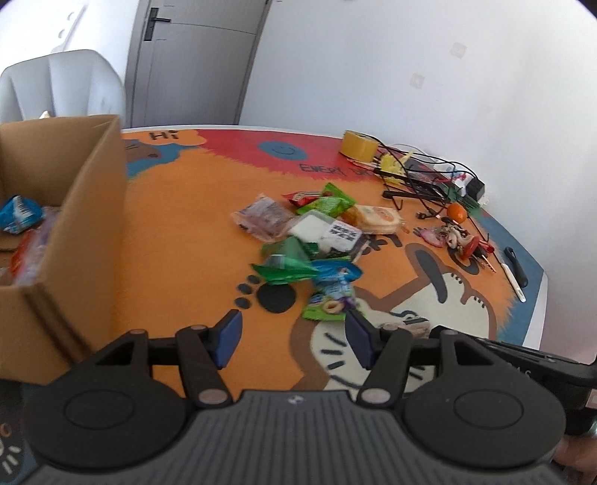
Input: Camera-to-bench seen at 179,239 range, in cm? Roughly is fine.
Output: 25 cm
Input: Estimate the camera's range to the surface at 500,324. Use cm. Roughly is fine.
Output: 29 cm
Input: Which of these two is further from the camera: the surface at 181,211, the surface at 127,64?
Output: The surface at 127,64
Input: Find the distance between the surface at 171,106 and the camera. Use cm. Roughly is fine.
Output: 161 cm
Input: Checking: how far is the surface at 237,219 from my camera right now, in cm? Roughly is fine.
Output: 28 cm
